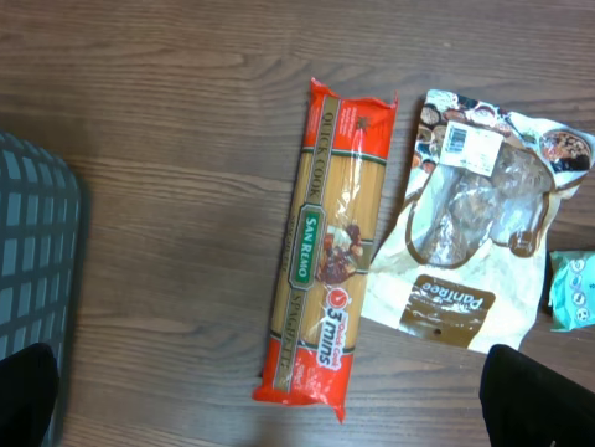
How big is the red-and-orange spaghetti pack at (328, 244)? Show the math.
Real size ≈ 28.5 cm
Opposite edges: (299, 403), (355, 99)
Apparent size = sqrt((355 - 299)^2 + (403 - 99)^2) = 309 px
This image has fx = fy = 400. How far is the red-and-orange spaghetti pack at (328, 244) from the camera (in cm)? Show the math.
Depth = focal length * real size / apparent size = 400 * 28.5 / 309 = 36.9 cm
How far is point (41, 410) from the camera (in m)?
0.09
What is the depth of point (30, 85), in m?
0.44
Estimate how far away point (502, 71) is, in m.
0.39
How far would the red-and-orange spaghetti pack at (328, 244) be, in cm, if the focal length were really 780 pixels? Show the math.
Depth = focal length * real size / apparent size = 780 * 28.5 / 309 = 71.9 cm
